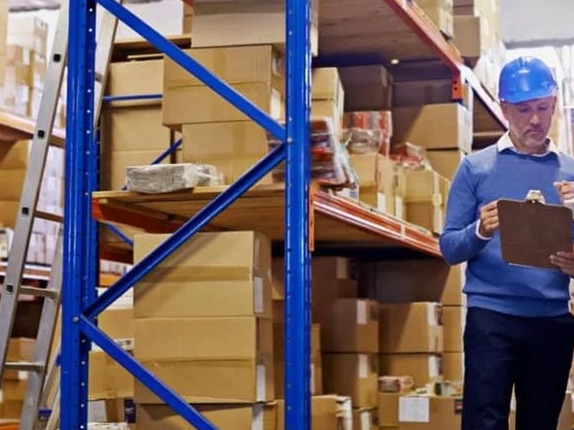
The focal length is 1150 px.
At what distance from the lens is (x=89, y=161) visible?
4821mm

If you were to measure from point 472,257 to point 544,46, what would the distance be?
11.5m

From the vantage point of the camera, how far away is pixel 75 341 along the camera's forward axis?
4700 millimetres

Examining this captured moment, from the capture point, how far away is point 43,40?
11.5 meters

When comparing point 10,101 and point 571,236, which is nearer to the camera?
point 571,236

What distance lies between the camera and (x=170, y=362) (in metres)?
4.65

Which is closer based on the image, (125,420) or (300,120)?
(300,120)

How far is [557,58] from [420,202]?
1294cm

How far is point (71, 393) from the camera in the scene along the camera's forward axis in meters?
4.66

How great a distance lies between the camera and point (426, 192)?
6617 millimetres

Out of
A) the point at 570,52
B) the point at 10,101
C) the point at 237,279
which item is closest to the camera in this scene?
the point at 237,279

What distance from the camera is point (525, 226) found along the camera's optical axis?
3.81m

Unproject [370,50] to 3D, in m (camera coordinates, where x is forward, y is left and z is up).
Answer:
(6.82, -0.50, 0.98)

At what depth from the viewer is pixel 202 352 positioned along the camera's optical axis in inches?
182

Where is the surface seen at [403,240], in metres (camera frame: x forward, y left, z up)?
(5.93, -0.60, -0.13)

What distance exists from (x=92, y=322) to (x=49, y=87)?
1153mm

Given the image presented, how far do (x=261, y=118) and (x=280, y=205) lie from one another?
16.1 inches

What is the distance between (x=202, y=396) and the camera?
15.1ft

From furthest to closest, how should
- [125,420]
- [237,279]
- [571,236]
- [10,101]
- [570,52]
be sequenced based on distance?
[570,52] > [10,101] > [125,420] > [237,279] > [571,236]

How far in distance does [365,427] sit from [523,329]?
2.04 meters

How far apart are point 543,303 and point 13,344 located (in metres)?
7.36

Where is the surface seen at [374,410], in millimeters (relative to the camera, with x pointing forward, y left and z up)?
(6122, -469, -1050)
